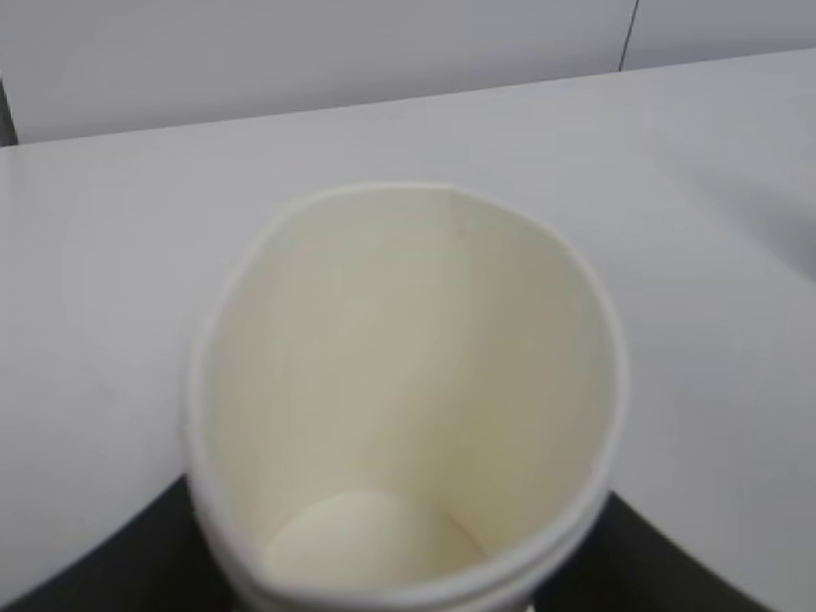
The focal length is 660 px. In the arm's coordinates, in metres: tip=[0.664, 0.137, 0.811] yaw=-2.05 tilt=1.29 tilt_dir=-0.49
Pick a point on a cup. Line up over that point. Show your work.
Cup: pixel (411, 384)
Going straight down, the gripper lands at: (383, 596)
Error right in the image ~ 0.005 m
Error up in the image ~ 0.026 m
Image right, in the arm's axes = (cos(yaw), sin(yaw)) = (cos(-2.05), sin(-2.05)) = (-0.461, -0.887)
Image up, in the arm's axes = (-sin(yaw), cos(yaw)) = (0.887, -0.461)
Move = error right * image right + error up * image up = 0.005 * (-0.461, -0.887) + 0.026 * (0.887, -0.461) = (0.021, -0.016) m
Target = tip + move = (0.664, 0.137) + (0.021, -0.016) = (0.685, 0.121) m
Length of the move = sqrt(0.021**2 + (-0.016)**2) = 0.026 m
Lined up to begin with (within 0.02 m)? 0.026 >= 0.02, so no
